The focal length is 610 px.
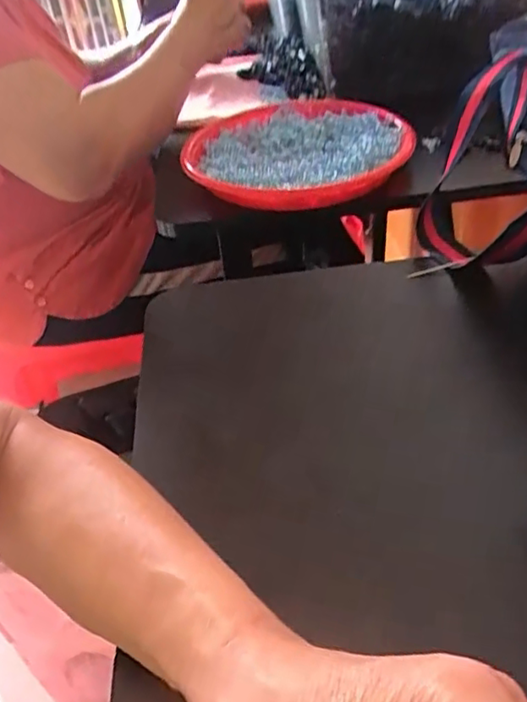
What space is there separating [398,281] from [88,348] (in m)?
0.804

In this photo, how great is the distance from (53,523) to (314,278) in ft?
0.931

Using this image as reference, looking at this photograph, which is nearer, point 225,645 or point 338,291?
point 225,645

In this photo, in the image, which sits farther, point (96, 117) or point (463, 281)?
point (96, 117)

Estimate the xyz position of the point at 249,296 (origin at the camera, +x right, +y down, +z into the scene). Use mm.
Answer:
(-10, -42, 474)

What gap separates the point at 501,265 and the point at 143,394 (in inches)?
11.26

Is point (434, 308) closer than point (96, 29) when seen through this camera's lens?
Yes

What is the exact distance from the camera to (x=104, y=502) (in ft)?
0.916

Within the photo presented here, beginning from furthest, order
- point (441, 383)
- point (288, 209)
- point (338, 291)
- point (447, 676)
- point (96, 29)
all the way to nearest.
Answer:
point (96, 29)
point (288, 209)
point (338, 291)
point (441, 383)
point (447, 676)

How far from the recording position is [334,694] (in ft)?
0.539

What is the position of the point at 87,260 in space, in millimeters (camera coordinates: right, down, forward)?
(-248, -127, 865)

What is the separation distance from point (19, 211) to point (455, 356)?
53.4cm

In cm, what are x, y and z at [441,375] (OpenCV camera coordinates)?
(12.0, 1.7, 41.2)

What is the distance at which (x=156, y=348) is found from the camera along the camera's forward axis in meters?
0.438

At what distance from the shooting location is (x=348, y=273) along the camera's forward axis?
0.489 meters

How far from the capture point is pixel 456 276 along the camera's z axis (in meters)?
0.490

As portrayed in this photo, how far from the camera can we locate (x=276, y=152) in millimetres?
668

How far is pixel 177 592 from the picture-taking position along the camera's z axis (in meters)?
0.222

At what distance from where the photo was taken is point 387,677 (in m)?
0.163

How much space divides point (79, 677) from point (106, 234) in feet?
2.111

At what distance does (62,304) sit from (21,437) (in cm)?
54.5

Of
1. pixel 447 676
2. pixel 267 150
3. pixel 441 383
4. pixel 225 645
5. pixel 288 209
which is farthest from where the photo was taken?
pixel 267 150

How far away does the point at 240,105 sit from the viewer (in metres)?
0.836
